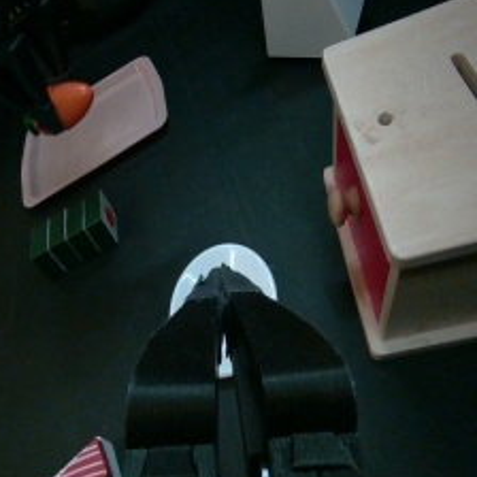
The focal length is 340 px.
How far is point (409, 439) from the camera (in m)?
0.211
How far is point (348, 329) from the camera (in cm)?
24.9
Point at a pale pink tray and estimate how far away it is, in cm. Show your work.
Position in the image: (128, 105)
Endpoints: (21, 174), (160, 84)
Apparent span = sqrt((160 - 21)**2 + (174 - 84)**2) = 166 px
Actual span ~ 20.8 cm
Depth = focal length * actual span / apparent span = 340 * 20.8 / 166 = 42.6 cm
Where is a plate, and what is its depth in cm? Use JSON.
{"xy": [241, 258], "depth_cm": 29.5}
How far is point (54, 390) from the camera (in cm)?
30.0
